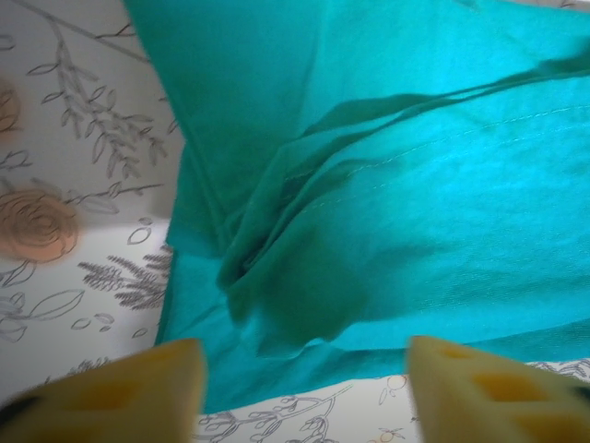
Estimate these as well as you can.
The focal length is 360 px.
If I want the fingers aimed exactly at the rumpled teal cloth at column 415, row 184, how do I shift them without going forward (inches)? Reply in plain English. Go 1.7 in to the right and 1.0 in up.
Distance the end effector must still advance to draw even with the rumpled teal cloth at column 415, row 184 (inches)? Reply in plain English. About 2.4 in, forward only.
